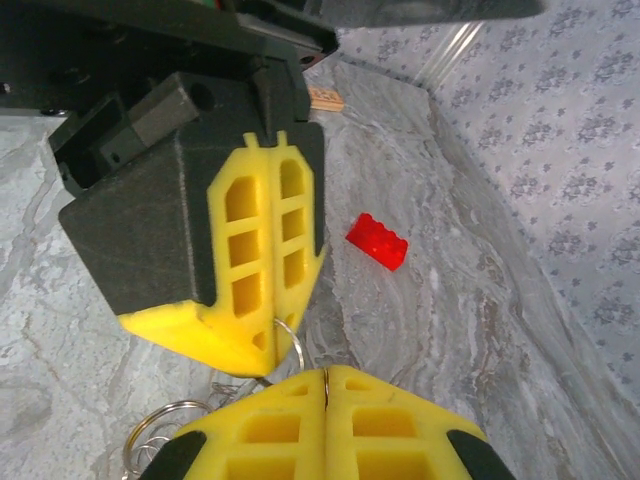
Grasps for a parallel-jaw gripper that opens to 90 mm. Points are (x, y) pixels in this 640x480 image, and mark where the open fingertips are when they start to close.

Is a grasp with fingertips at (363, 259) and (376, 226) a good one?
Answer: Yes

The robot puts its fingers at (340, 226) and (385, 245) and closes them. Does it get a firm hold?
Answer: No

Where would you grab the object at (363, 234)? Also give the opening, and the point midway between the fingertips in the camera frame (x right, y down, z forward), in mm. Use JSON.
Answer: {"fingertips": [[346, 222], [401, 269]], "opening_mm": 78, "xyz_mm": [57, 6, 420]}

